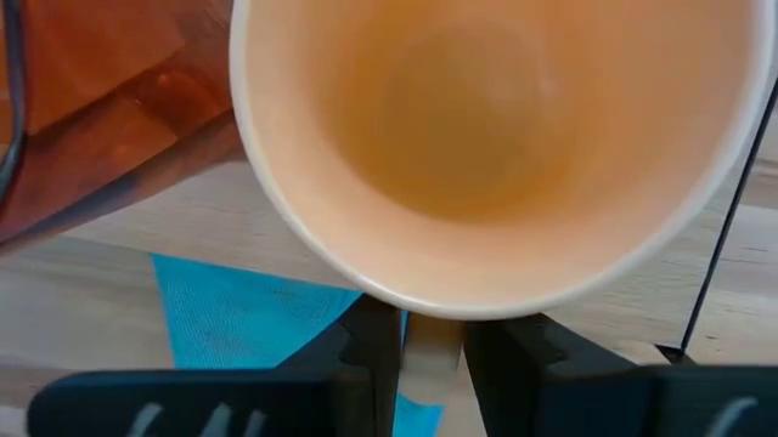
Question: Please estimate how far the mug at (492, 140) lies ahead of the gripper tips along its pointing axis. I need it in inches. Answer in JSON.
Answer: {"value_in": 1.8}

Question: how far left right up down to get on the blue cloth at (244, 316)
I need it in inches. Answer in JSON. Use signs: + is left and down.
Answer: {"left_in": 3.8, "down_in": 2.8}

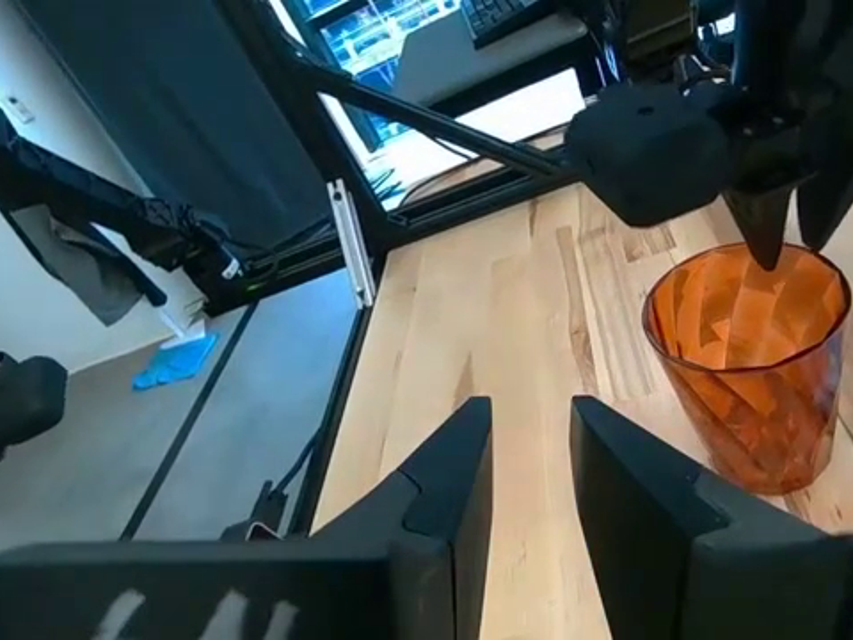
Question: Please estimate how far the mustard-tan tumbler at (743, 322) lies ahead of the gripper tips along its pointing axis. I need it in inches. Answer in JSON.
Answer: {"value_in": 7.3}

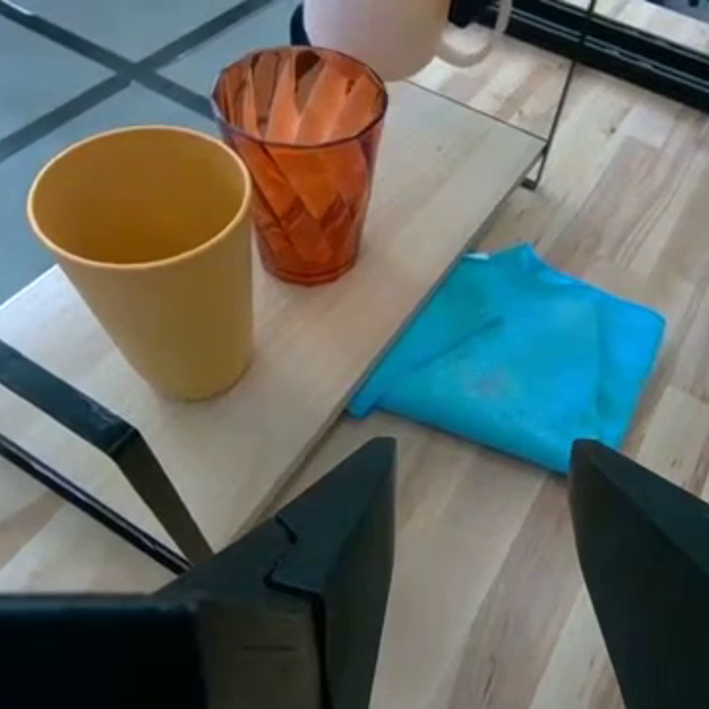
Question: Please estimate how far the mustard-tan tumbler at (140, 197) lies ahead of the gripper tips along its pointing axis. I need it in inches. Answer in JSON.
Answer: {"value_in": 8.1}

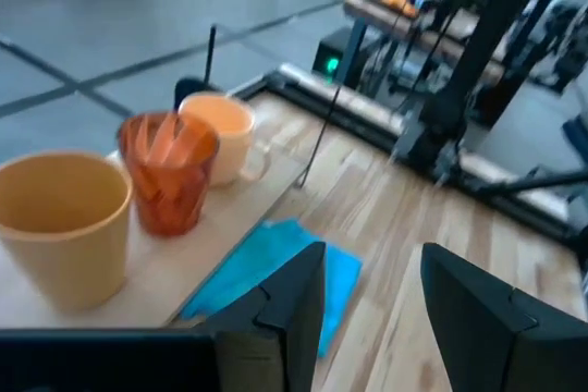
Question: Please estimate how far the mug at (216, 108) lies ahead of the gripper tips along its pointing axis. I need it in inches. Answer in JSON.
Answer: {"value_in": 14.3}

